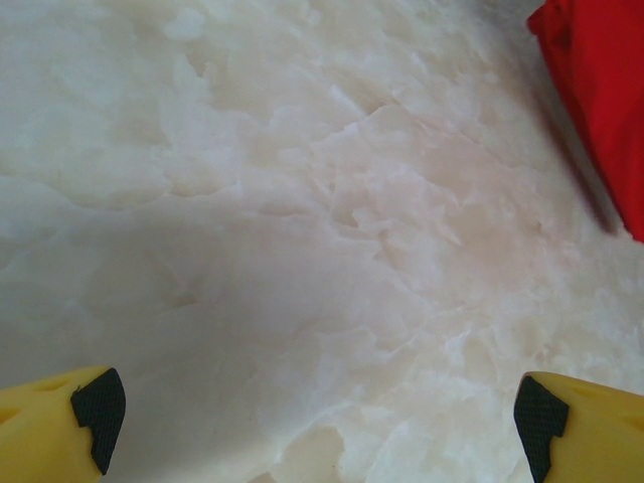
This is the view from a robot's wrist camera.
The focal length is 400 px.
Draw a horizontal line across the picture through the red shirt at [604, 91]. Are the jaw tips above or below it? below
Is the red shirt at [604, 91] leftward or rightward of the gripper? right
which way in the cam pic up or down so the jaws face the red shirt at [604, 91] up
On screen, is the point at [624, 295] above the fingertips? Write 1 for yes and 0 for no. 1
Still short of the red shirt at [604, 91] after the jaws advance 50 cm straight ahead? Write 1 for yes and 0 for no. 0
